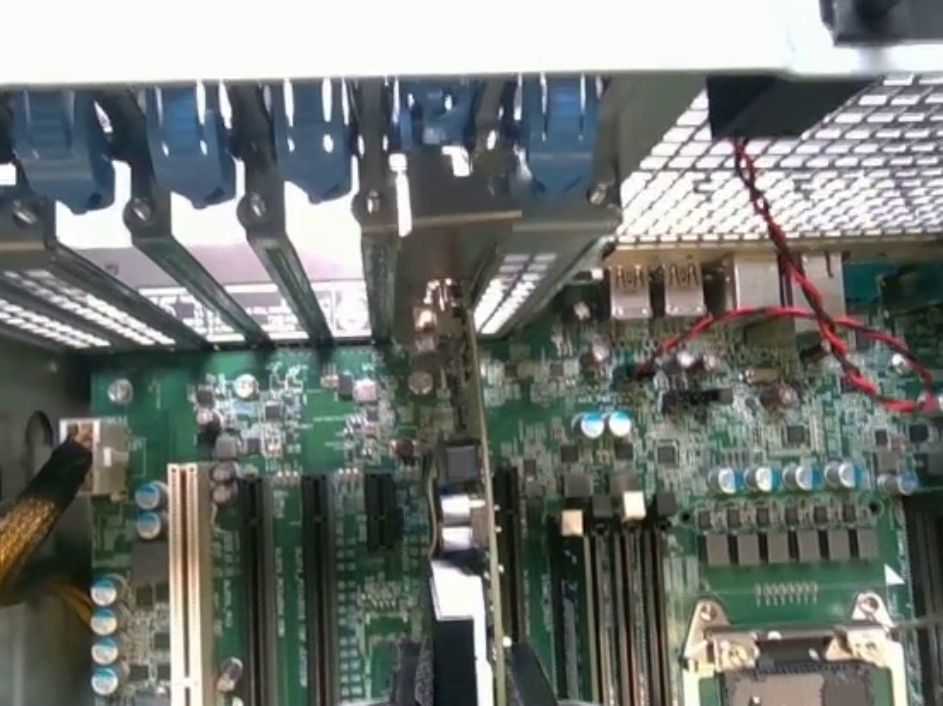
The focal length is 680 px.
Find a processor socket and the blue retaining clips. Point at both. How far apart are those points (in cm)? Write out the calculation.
Processor socket: pixel (798, 676), depth ≈ 22.2 cm
Blue retaining clips: pixel (192, 134), depth ≈ 10.6 cm
Difference across the image ≈ 21.0 cm
Depth difference = 22.2 − 10.6 = 11.6 cm
Straight-line distance = √(difference across the image² + depth difference²) = √(21.0² + 11.6²) = 24.0 cm
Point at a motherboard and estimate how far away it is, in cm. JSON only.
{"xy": [312, 435], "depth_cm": 22.5}
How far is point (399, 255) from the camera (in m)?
0.14
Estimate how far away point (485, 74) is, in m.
0.08
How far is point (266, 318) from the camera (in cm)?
19.4
